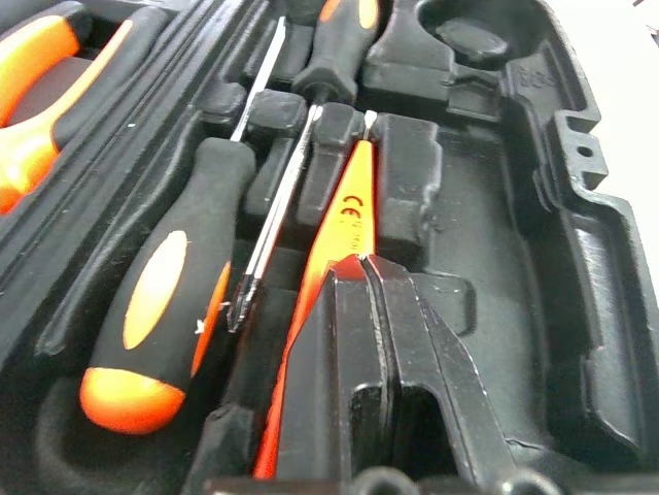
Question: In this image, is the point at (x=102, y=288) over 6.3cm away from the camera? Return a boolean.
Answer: true

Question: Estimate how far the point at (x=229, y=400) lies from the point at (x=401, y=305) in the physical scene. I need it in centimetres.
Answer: It comes to 4.3cm.

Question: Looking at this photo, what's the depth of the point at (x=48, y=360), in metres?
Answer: 0.086m from the camera.

